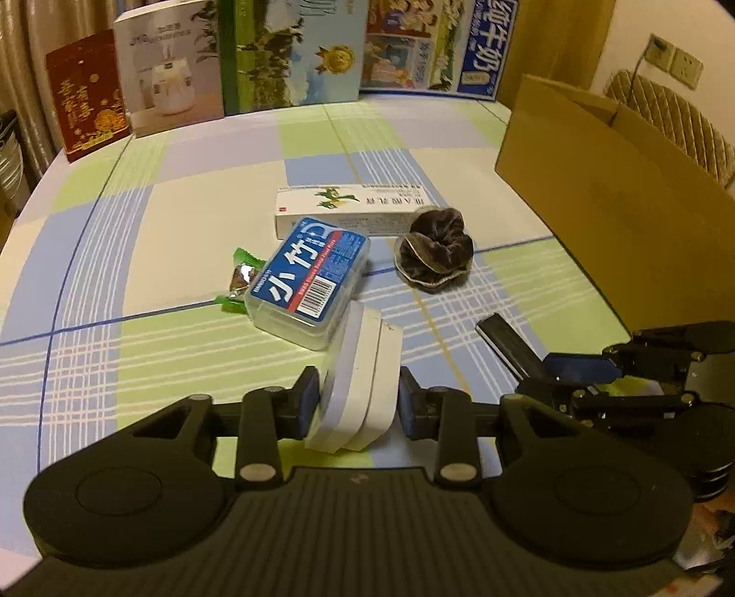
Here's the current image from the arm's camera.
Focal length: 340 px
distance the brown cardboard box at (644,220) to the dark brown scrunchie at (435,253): 0.179 m
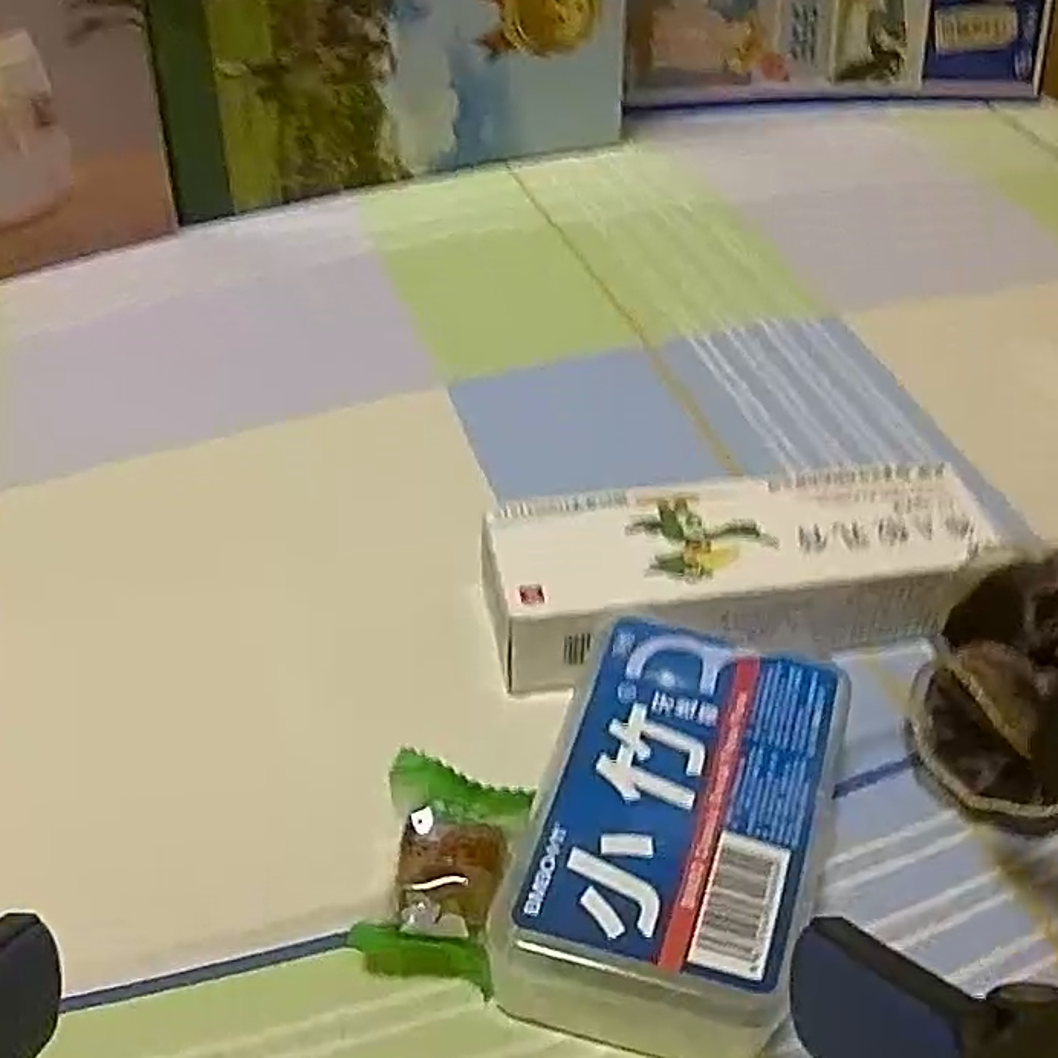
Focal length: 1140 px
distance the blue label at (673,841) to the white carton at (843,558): 0.093 m
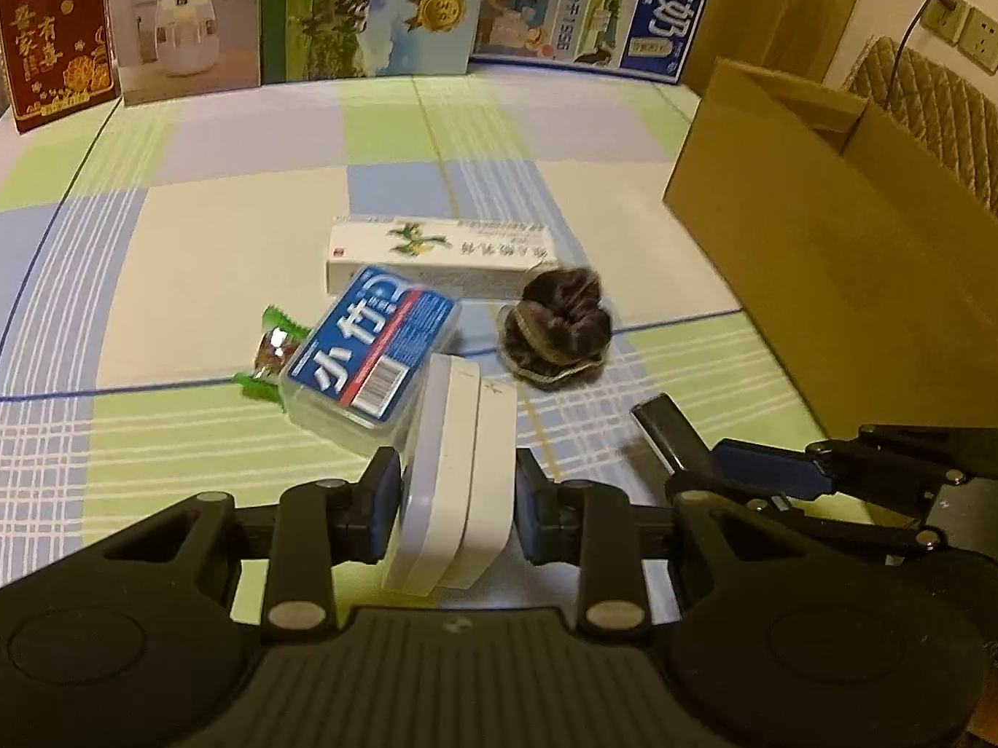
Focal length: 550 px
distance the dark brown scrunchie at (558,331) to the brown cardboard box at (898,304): 0.185 m
